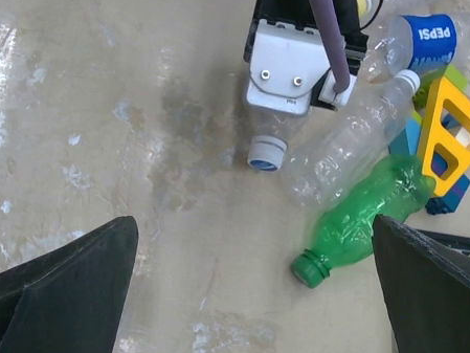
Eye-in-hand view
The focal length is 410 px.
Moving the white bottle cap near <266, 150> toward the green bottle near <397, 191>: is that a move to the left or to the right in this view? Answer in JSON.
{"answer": "right"}

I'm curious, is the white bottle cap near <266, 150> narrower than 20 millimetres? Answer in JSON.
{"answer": false}

